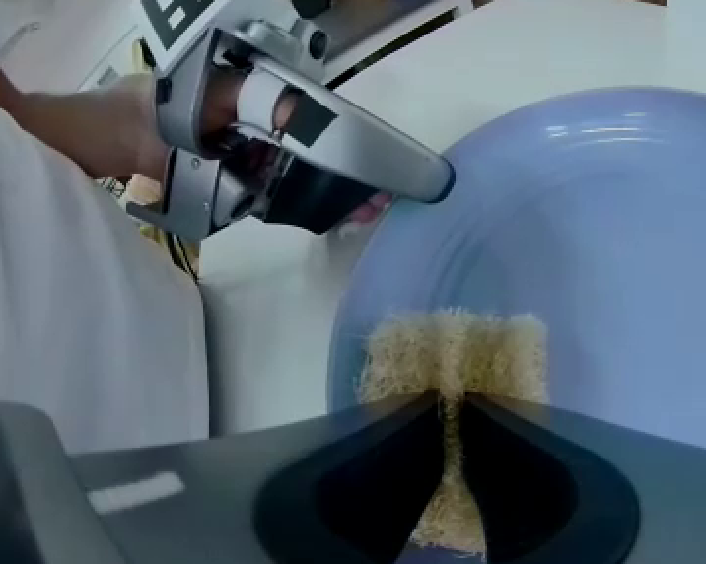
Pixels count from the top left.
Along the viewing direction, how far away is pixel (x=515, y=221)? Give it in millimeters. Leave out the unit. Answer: 138
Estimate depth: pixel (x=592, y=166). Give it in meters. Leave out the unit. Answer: 0.117
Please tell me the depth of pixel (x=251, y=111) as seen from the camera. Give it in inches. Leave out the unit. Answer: 5.0
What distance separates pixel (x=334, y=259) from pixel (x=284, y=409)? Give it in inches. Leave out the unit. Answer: 4.0
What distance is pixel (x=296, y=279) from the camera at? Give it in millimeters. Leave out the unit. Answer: 230
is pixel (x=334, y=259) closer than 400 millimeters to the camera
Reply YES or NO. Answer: YES
